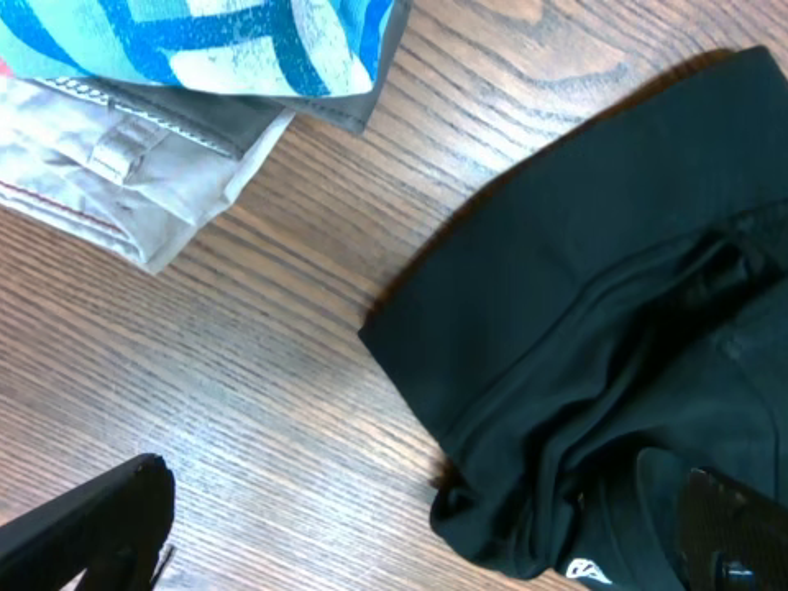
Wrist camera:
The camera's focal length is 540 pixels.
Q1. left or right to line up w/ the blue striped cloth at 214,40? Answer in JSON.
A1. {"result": "left"}

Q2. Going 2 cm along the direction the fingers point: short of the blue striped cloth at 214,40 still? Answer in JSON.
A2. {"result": true}

